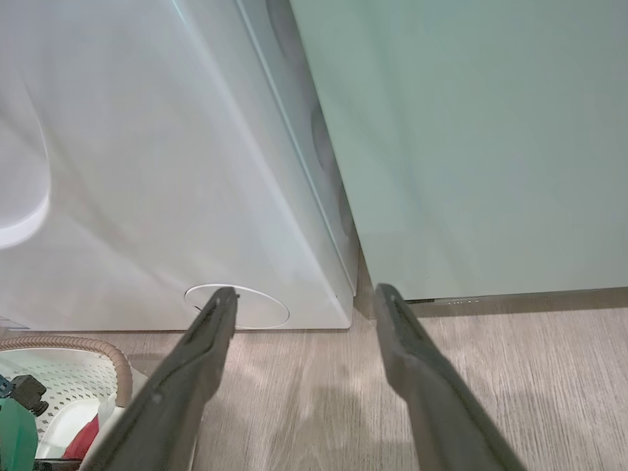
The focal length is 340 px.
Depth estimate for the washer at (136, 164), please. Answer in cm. Roughly 19.7 cm.
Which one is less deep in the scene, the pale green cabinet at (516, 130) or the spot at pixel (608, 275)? The pale green cabinet at (516, 130) is nearer the lens.
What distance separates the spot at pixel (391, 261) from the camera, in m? I'd say 0.263 m.
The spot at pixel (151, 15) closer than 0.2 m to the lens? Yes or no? Yes.
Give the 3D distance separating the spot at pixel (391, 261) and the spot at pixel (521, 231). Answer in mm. About 88 mm apart.
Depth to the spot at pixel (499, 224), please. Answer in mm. Depth: 219 mm.
